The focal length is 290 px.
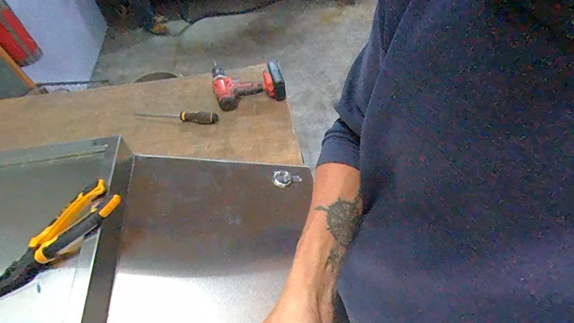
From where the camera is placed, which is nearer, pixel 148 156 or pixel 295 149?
pixel 148 156

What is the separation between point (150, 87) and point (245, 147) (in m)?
0.38

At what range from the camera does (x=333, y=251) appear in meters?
0.32

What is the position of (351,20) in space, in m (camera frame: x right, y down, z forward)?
(0.539, -1.187, 2.472)

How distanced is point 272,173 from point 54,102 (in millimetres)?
746

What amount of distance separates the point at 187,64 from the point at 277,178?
7.323 ft

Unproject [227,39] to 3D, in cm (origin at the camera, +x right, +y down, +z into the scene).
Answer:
(-50.3, -102.6, 248.0)

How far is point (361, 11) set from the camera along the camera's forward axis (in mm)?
2489

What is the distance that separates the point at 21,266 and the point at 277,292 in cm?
32.1

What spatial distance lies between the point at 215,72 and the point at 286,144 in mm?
328

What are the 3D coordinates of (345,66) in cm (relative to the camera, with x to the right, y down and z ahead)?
(43.7, -71.0, 220.8)

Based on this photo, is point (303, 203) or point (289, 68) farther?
point (289, 68)

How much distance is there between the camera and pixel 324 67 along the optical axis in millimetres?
2163

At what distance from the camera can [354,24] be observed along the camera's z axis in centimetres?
243.0

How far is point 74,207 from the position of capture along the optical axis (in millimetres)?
376

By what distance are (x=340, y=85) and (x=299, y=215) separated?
1658 millimetres

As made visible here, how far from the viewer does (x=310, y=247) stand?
0.31 meters

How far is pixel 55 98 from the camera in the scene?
2.838 feet

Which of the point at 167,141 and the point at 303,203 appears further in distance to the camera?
the point at 167,141

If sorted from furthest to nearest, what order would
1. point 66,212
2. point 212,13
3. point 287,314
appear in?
point 212,13, point 66,212, point 287,314

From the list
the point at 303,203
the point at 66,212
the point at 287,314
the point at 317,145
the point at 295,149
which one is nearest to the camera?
the point at 287,314

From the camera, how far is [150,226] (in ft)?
1.44

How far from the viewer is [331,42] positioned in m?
2.38
